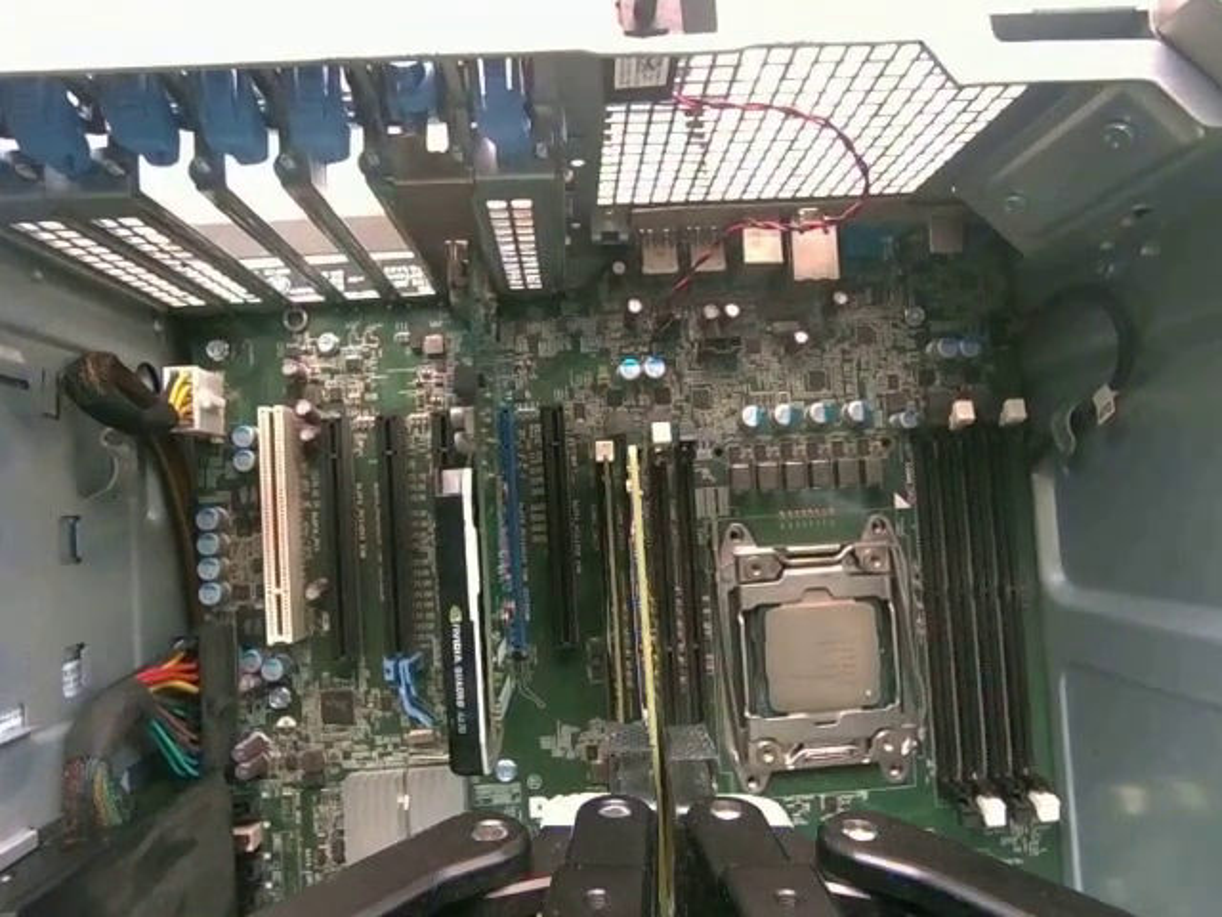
The square processor socket seen at (821, 644) is roughly 0.044 m across.
Relative to the camera, the square processor socket seen at (821, 644) sits at a depth of 0.284 m.
